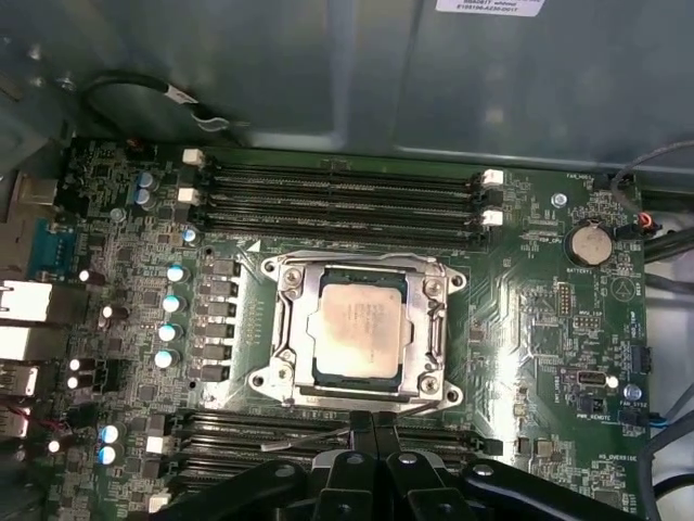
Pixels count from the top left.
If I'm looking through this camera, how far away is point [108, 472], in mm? 200 mm
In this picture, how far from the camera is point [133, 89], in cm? 18.1 cm
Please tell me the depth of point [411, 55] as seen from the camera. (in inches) 5.9 in
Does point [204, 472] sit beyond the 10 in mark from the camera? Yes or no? no
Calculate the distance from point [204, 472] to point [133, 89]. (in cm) 17.3 cm
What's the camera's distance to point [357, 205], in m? 0.222 m
